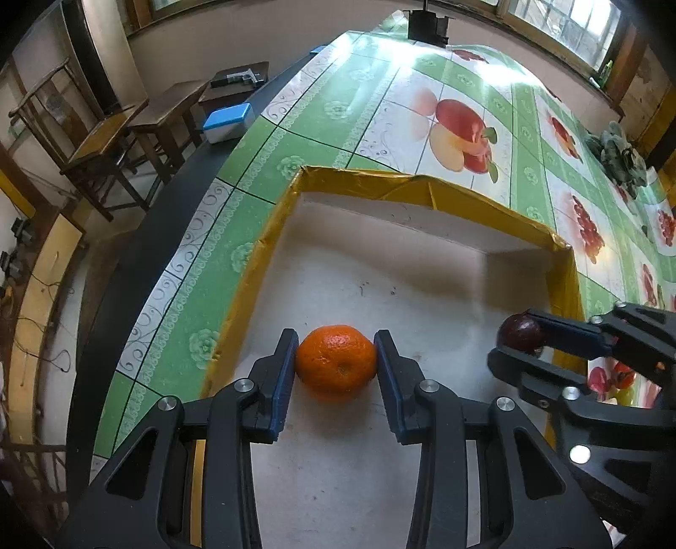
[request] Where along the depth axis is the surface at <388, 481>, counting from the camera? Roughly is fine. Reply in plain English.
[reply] It's about 106 mm away.
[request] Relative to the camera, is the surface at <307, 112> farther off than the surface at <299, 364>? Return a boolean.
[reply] true
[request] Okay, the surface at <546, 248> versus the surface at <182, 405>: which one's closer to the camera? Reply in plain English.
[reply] The surface at <182, 405>, by the look of it.
